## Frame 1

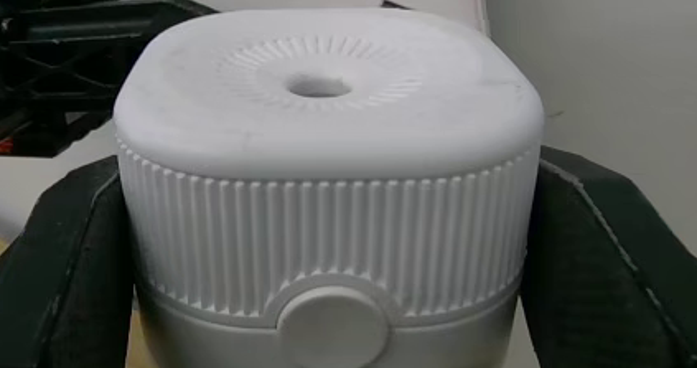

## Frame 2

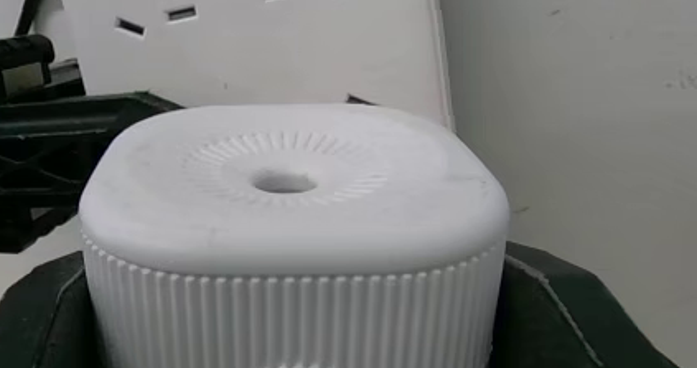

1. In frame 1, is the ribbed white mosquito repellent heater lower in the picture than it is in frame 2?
no
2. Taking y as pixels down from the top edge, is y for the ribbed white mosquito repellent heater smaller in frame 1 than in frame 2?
yes
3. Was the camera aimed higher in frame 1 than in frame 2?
no
